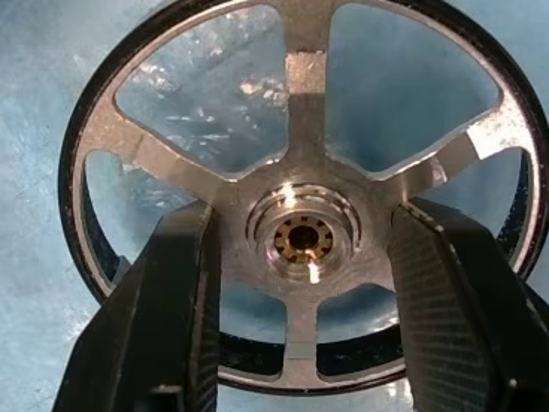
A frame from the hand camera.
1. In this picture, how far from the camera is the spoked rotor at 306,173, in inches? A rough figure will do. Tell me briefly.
Along the camera's viewing axis, the spoked rotor at 306,173 is 4 inches out.
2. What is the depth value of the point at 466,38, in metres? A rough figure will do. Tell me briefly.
From where the picture was taken, the point at 466,38 is about 0.11 metres away.
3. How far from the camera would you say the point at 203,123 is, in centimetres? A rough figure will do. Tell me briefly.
The range from the camera to the point at 203,123 is 13 centimetres.
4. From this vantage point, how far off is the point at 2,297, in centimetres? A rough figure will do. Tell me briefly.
In camera coordinates, the point at 2,297 has a depth of 14 centimetres.
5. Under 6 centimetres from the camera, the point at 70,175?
no
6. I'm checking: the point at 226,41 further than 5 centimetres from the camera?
yes
